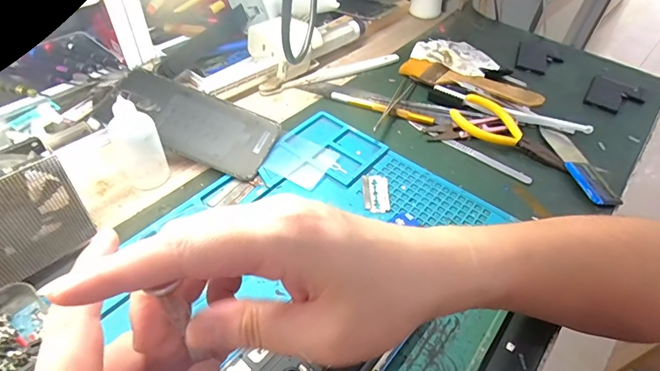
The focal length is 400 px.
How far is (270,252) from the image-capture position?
0.152 meters

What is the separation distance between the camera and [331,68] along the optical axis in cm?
50.7

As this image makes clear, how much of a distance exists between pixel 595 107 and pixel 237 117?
1.330 feet

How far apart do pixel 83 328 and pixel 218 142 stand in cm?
24.0

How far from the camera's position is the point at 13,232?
25.9 cm

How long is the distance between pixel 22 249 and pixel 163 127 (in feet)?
0.496

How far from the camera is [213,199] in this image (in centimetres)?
34.1

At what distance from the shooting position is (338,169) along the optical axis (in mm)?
372

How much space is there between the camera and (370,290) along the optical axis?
161 millimetres

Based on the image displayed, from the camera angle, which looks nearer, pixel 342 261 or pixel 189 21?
pixel 342 261

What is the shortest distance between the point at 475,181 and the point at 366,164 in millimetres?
104

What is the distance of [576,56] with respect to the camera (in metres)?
0.531

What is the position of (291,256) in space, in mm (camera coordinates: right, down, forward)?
(-15, 27, 154)

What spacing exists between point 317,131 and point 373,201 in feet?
0.338

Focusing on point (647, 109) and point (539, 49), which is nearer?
point (647, 109)

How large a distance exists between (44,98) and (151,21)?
16.3 centimetres

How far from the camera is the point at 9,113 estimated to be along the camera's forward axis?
0.397 meters

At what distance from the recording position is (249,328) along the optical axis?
16.6cm

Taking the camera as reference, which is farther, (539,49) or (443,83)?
(539,49)

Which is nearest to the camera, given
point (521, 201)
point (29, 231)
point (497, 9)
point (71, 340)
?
point (71, 340)

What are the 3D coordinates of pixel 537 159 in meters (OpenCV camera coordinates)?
(0.206, -0.026, 0.399)

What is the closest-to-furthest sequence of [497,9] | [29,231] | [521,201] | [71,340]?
1. [71,340]
2. [29,231]
3. [521,201]
4. [497,9]

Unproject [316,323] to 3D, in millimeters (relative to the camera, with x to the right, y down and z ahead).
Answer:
(-5, 54, 156)
